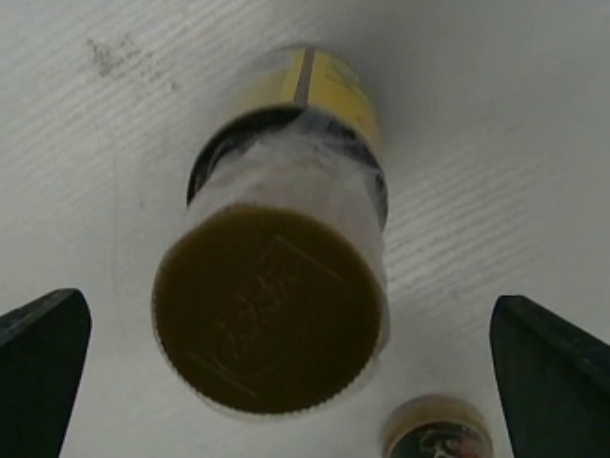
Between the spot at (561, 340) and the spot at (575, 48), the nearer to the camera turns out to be the spot at (561, 340).
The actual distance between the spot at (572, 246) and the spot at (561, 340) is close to 13.6 cm.
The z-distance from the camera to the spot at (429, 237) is 23.9 cm.
